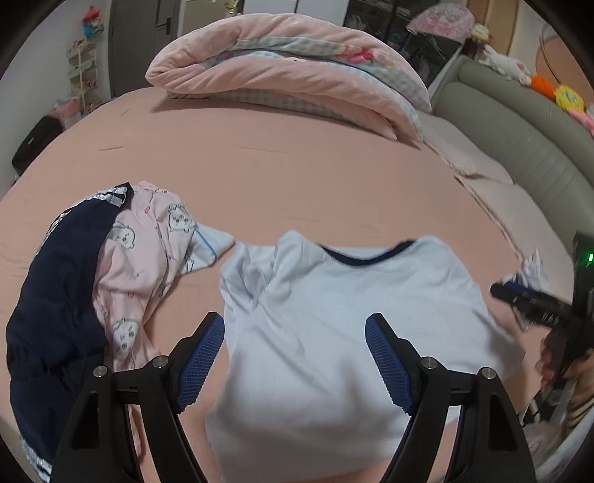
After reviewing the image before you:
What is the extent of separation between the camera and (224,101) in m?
0.637

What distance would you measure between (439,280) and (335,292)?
15.5 centimetres

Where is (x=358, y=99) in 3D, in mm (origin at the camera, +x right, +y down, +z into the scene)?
(189, -446, 532)

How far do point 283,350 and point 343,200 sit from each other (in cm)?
27.6

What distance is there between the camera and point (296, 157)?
43.0 cm

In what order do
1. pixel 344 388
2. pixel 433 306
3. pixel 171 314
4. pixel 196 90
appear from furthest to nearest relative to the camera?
pixel 196 90 → pixel 433 306 → pixel 171 314 → pixel 344 388

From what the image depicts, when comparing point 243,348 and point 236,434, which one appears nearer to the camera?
point 236,434

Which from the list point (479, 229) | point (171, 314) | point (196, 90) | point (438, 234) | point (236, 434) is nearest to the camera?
point (236, 434)

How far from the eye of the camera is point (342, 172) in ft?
1.388

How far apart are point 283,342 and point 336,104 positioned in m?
0.688

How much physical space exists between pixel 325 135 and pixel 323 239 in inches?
15.06

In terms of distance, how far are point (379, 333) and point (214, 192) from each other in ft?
1.019

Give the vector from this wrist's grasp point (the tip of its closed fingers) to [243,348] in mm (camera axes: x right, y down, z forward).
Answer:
(-37, 36, 26)

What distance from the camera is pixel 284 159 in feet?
1.371

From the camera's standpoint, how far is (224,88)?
53.4 cm

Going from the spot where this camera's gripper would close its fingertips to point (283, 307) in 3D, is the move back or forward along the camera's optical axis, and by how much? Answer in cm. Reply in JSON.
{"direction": "forward", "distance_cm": 5.8}

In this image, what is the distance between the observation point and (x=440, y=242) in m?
0.264

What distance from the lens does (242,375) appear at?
0.142 metres

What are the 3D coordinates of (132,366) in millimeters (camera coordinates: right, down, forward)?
(-133, 94, 136)

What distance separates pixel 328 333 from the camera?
7.40 inches

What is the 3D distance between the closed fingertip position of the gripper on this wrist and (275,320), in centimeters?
4.7

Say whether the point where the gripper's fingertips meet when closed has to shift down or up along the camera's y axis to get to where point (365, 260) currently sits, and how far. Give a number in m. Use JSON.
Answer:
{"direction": "up", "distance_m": 0.026}

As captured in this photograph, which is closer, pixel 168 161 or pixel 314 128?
pixel 168 161

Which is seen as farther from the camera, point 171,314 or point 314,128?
point 314,128

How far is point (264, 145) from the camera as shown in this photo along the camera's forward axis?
447mm

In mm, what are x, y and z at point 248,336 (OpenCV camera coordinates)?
(-34, 63, 161)

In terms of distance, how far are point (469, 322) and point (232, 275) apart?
10.91 inches
